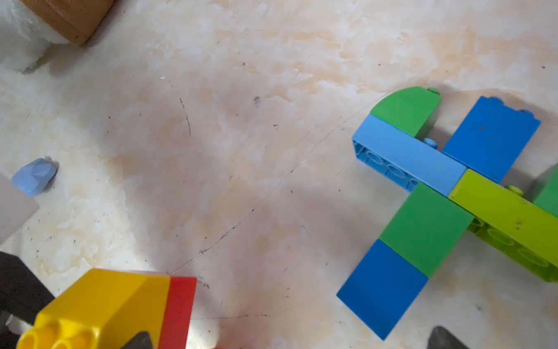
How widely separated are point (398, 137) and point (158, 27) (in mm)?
314

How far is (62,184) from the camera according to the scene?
1.043 ft

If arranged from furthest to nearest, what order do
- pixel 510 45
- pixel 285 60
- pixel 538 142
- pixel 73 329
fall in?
pixel 285 60
pixel 510 45
pixel 538 142
pixel 73 329

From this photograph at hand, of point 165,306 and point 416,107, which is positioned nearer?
point 165,306

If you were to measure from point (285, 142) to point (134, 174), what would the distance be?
161mm

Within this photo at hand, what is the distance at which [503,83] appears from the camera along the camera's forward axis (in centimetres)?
18.6

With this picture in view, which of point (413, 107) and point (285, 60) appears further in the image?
point (285, 60)

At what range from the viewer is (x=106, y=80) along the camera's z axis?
34.9cm

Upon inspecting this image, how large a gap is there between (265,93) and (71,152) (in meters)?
0.245

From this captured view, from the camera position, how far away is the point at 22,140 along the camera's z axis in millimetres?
375

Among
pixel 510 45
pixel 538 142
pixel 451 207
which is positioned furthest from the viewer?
pixel 510 45

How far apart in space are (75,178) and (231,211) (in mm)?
207

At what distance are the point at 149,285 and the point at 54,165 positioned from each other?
31.5 centimetres

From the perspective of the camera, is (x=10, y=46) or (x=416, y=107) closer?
(x=416, y=107)

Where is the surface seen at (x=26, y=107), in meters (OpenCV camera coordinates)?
(-0.349, -0.084, 0.395)

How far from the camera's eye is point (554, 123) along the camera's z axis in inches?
6.63

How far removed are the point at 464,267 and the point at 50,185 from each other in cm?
41.0

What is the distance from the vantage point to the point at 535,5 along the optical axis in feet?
0.643

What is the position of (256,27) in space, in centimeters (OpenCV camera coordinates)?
(-2.2, -13.5, 28.6)

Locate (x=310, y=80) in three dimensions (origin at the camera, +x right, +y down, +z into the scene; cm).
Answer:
(2.8, -7.4, 24.3)

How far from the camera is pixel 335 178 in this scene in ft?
0.679

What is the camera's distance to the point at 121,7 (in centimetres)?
38.8

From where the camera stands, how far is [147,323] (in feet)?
0.345
